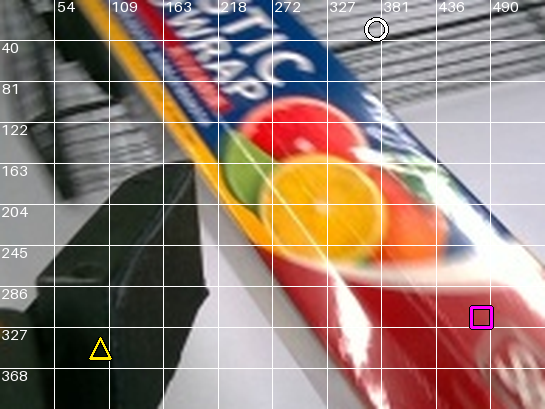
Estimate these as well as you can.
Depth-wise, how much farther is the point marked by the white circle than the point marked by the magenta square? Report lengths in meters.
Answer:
0.319 metres
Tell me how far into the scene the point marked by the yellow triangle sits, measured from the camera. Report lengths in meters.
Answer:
0.070 metres
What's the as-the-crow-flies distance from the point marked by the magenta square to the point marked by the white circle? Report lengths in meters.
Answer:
0.357 metres
